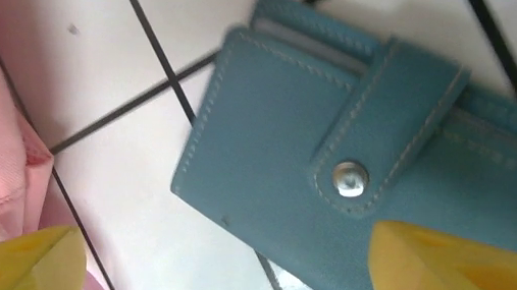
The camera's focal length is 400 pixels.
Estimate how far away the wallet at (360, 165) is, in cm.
10.9
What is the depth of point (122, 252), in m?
0.199
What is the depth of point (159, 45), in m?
0.157
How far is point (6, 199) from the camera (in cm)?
16.6
